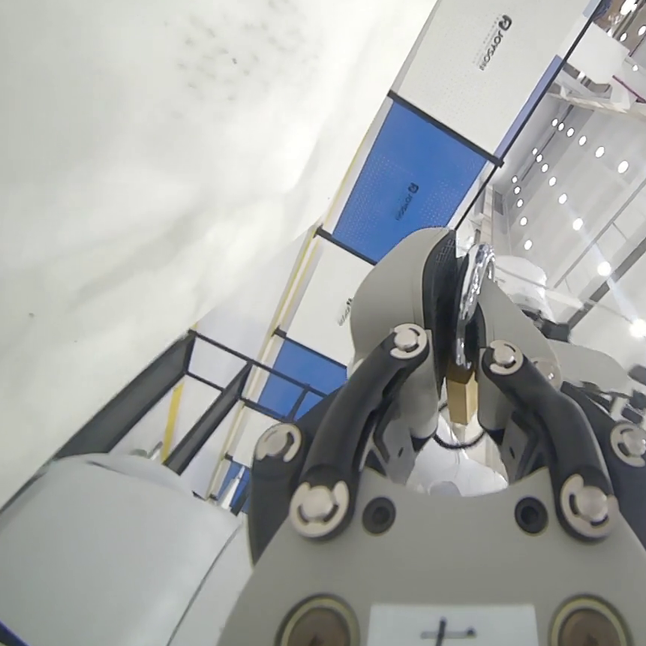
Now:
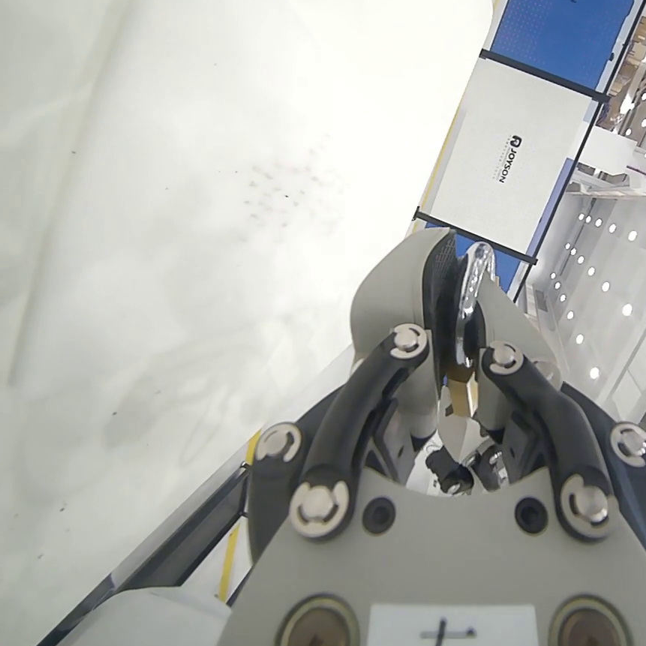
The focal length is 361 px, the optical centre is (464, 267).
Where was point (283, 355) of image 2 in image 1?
[231, 243]
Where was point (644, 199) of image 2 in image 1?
[620, 115]
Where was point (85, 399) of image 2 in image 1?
out of view
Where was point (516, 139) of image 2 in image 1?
[506, 21]
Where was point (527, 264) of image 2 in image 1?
[492, 165]
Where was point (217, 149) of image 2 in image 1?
out of view
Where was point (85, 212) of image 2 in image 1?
out of view
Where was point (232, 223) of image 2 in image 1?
[166, 93]
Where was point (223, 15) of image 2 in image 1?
out of view
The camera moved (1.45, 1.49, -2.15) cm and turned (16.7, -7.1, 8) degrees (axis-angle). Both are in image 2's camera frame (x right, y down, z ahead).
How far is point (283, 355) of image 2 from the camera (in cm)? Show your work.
Match in image 1: (231, 243)
Lens distortion: too large to triangulate
Estimated depth ≈ 37.4 cm
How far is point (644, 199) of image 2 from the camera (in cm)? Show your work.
Match in image 1: (620, 115)
Lens distortion: small
With the camera's turn undone = (620, 115) rotated by (-16.7, 7.1, -8) degrees = (645, 201)
Disparity in y = 201 − 199 = 2 px, too small to triangulate
Estimated depth ≈ 1155.6 cm
